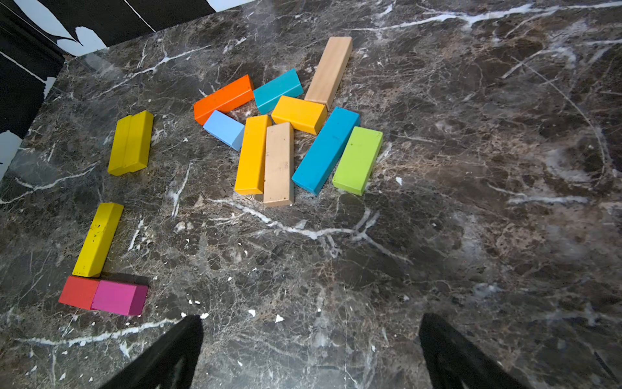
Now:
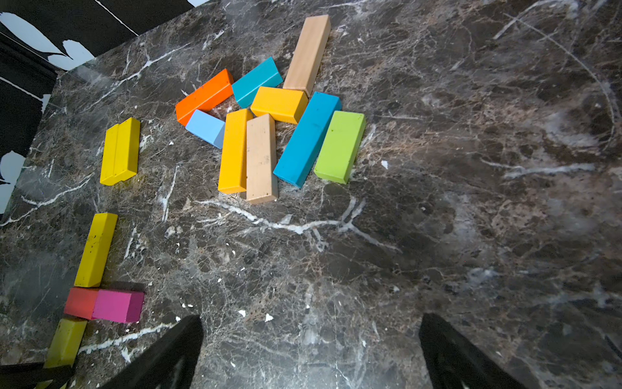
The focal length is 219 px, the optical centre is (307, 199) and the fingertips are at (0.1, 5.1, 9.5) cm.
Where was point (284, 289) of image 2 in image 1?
[296, 292]
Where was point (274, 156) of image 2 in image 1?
[292, 163]
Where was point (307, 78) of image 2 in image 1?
[329, 93]
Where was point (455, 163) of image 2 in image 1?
[465, 186]
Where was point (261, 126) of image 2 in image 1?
[281, 133]
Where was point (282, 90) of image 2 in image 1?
[303, 101]
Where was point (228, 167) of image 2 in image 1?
[246, 168]
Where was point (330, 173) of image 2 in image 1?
[349, 184]
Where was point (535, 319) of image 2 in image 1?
[533, 333]
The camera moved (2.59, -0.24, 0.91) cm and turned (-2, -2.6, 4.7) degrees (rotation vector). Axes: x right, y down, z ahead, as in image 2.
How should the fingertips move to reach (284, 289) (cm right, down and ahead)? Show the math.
In image 1: (296, 292)
Lens distortion: small
With the camera's turn undone = (296, 292) rotated by (2, 2.6, -4.7) degrees = (313, 283)
Parallax in x = 313 − 284 = 29 px
Pixels from centre = 313 − 307 = 6 px
Depth = (focal length × move right − pixels from centre × move ahead) ÷ parallax = (219 × 2.59 − 6 × 0.91) ÷ 29 = (567.21 − 5.46) ÷ 29 = 561.75 ÷ 29 = 19.4 cm
Right of the camera ≈ -2.1 cm
Down from the camera ≈ 7.5 cm
Offset = (right, down, depth) − fingertips = (-2.1, 7.5, 19.4) − (0.1, 5.1, 9.5) = (-2.2, 2.4, 9.9) cm
If I closed now, would that point be between the fingertips? no
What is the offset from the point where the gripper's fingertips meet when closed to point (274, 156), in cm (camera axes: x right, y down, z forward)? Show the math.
In image 1: (292, 163)
Lens distortion: small
With the camera's turn undone = (292, 163) rotated by (2, 2.6, -4.7) degrees = (299, 156)
Parallax in x = 299 − 274 = 25 px
Pixels from centre = 299 − 307 = -8 px
Depth = (focal length × move right − pixels from centre × move ahead) ÷ parallax = (219 × 2.59 − (-8) × 0.91) ÷ 25 = (567.21 − (-7.28)) ÷ 25 = 574.49 ÷ 25 = 23.0 cm
Right of the camera ≈ -3.5 cm
Down from the camera ≈ -4.2 cm
Offset = (right, down, depth) − fingertips = (-3.5, -4.2, 23.0) − (0.1, 5.1, 9.5) = (-3.6, -9.3, 13.5) cm
If I closed now, would that point be between the fingertips? no
